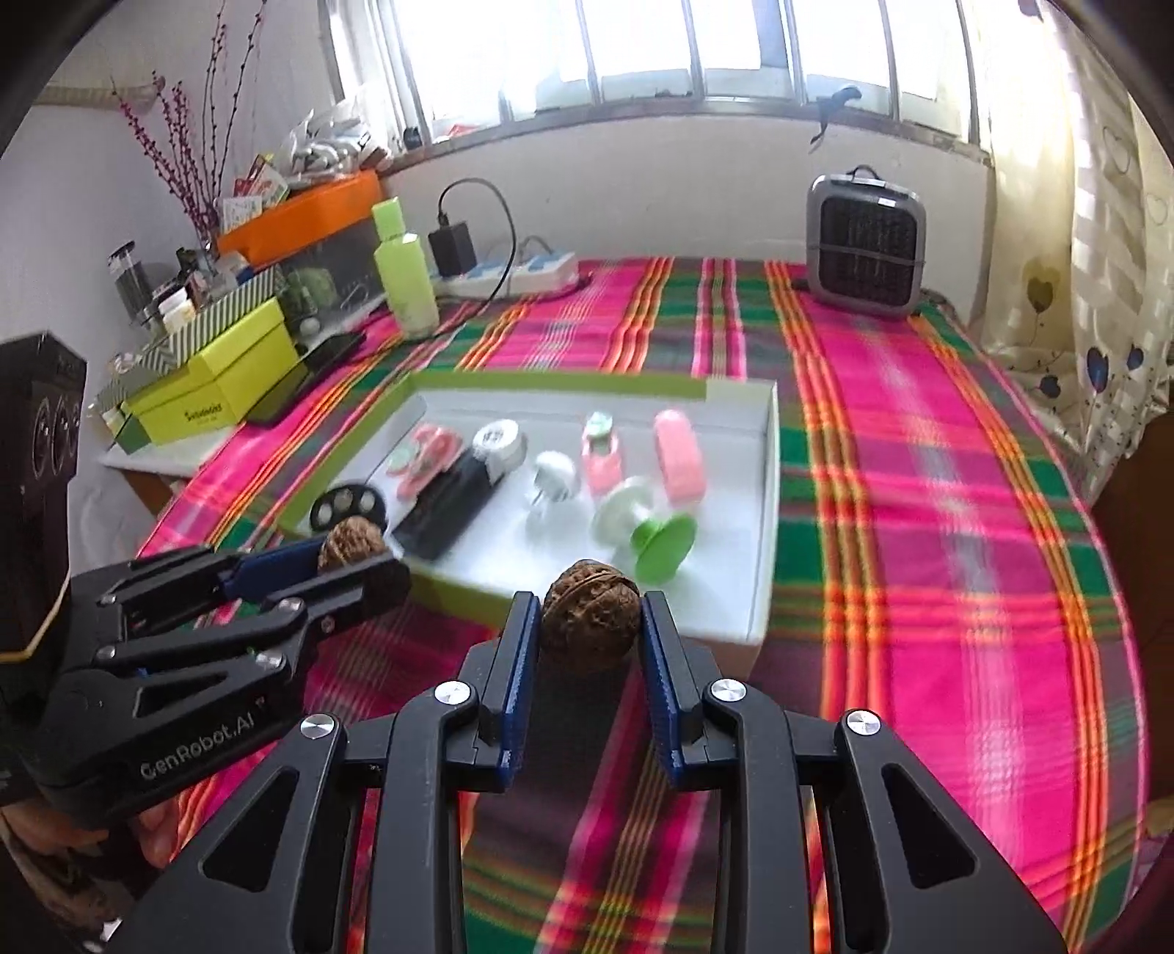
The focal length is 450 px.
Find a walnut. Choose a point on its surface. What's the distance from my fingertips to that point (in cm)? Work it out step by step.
Where the fingertips would meet: at (587, 617), depth ≈ 12.9 cm
Walnut: at (593, 604), depth ≈ 10.9 cm
Forward = object depth - fingertip depth = 10.9 - 12.9 = -2.0 cm
Right of the fingertips ≈ 0.1 cm
Down from the fingertips ≈ -0.9 cm
Distance = sqrt(forward^2 + right^2 + down^2) = sqrt((-2.0)^2 + 0.1^2 + (-0.9)^2) = 2.2 cm
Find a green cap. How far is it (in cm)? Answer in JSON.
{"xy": [662, 548], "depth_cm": 17.4}
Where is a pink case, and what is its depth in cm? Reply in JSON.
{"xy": [682, 468], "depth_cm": 20.4}
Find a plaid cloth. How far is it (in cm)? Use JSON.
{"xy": [947, 594], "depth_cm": 15.1}
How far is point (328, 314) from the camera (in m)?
0.57
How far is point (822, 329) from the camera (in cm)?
33.2
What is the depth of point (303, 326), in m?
0.56
